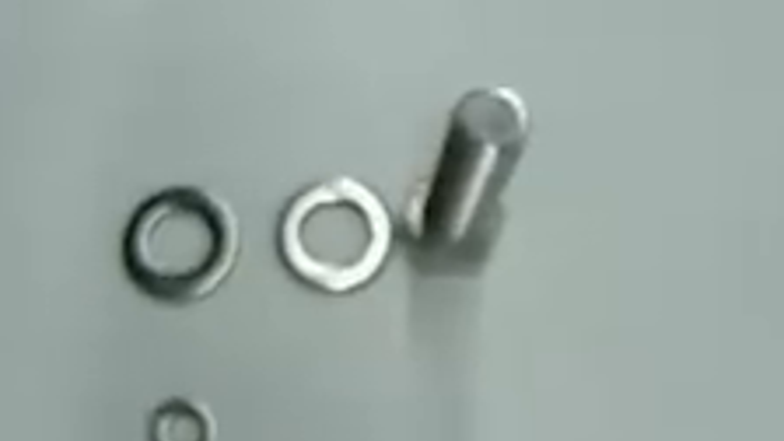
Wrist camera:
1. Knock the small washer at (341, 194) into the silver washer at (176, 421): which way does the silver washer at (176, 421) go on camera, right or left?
Left.
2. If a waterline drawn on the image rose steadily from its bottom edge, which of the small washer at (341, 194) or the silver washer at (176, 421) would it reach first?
The silver washer.
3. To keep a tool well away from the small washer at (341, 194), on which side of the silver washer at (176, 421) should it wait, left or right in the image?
Left.
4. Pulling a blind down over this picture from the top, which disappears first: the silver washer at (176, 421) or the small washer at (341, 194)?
The small washer.
